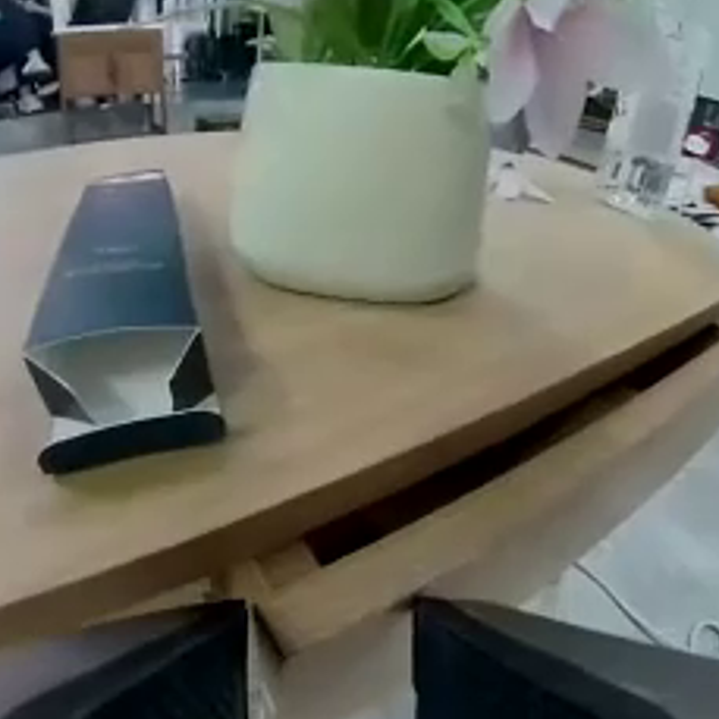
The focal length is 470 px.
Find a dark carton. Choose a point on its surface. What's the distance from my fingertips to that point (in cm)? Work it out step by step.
Where the fingertips would meet: pixel (360, 594), depth ≈ 11.0 cm
Dark carton: pixel (117, 318), depth ≈ 11.3 cm
Ahead = object depth - fingertip depth = 11.3 - 11.0 = 0.3 cm
Right of the fingertips ≈ -6.1 cm
Down from the fingertips ≈ -6.8 cm
Distance = √(ahead² + right² + down²) = √(0.3² + (-6.1)² + (-6.8)²) = 9.1 cm
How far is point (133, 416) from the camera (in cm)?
9.9
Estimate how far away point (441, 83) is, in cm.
13.4
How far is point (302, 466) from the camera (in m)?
0.108
